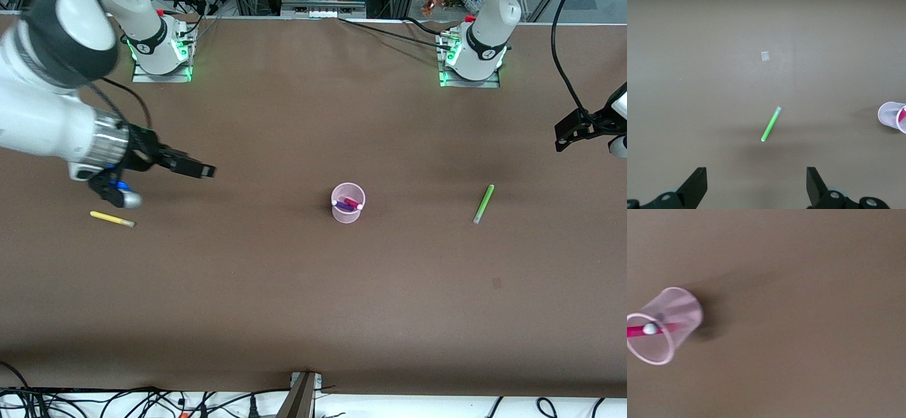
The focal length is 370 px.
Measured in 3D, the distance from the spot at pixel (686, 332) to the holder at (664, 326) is 5.9 centimeters.
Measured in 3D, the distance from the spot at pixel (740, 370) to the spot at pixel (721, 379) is 5.3 centimeters.
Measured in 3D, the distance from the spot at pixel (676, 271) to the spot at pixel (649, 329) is 10.9 centimeters.
